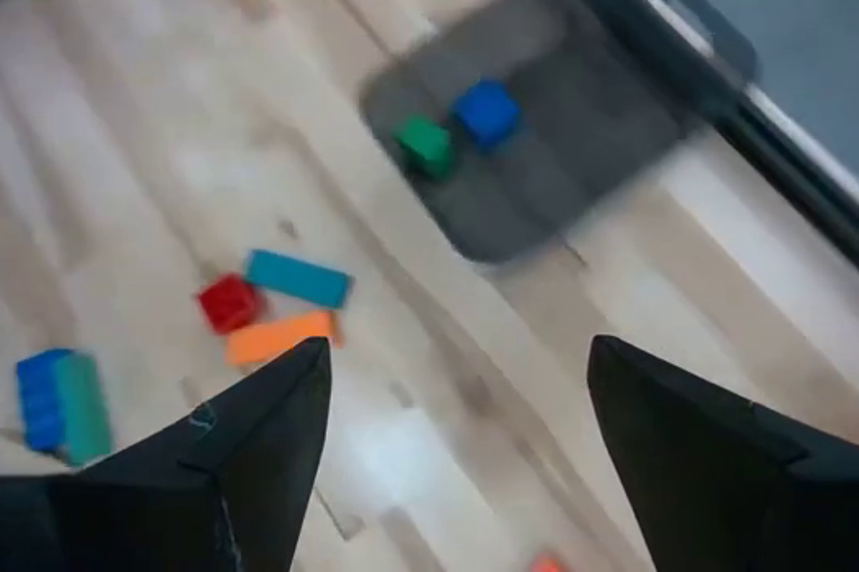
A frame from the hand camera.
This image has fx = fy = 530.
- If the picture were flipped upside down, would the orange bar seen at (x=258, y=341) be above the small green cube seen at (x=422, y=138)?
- yes
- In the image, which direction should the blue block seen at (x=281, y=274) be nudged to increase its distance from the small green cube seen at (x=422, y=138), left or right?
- left
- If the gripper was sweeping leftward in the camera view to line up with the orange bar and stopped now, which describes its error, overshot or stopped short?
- stopped short
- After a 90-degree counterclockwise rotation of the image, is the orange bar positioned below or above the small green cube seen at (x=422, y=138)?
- below
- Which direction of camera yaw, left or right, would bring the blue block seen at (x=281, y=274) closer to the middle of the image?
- left
